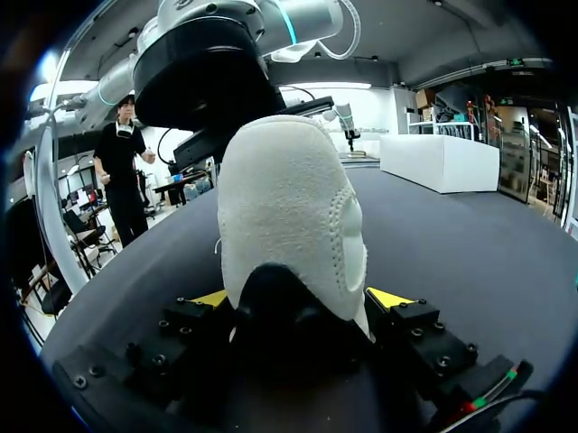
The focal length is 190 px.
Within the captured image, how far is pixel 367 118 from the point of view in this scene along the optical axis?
13.357 ft

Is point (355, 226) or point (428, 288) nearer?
point (355, 226)

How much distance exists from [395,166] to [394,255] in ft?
1.679

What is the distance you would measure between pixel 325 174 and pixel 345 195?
0.039ft

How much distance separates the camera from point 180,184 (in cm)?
149.2

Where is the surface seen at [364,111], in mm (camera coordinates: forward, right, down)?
(4014, 1561, -2790)

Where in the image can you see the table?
(469, 243)

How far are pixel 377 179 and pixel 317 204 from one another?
532 mm

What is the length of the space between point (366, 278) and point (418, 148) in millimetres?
447

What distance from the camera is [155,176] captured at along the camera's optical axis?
4.273 m

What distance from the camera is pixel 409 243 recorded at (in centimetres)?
19.5

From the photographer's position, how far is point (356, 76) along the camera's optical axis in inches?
140.44

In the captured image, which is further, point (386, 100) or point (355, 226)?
point (386, 100)

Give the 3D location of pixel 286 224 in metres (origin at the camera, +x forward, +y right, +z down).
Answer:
(0.070, -0.006, 0.001)

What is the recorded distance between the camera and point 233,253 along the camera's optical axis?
0.250 feet

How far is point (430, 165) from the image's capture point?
0.384 metres

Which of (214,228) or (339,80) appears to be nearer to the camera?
(214,228)

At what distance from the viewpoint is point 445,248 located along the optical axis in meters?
0.171

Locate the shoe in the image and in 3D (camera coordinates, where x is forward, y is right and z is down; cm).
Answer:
(284, 208), at (7.0, -0.7, -0.5)
